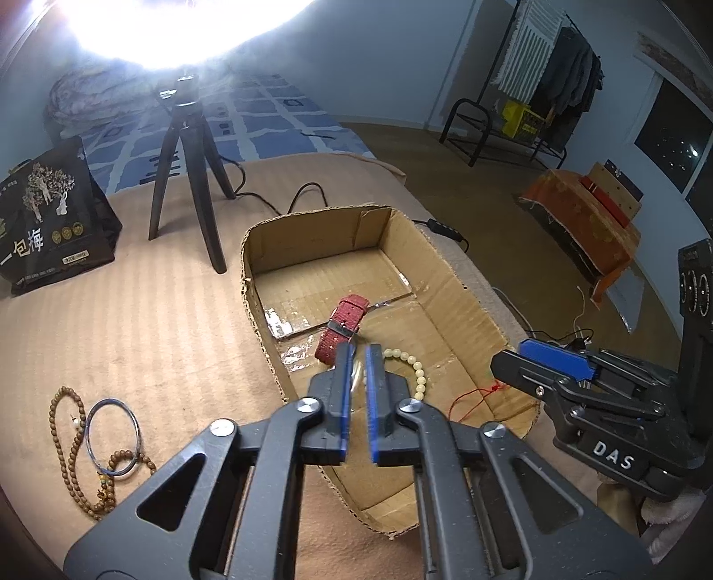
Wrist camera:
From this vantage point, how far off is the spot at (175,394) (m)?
roughly 0.180 m
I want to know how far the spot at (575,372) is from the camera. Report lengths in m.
roughly 0.125 m
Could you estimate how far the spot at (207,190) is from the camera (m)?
roughly 0.235 m
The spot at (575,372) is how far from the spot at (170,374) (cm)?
roughly 30.8 cm
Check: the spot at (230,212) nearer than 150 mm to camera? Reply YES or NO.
NO
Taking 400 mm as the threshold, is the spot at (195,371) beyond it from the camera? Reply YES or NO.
NO
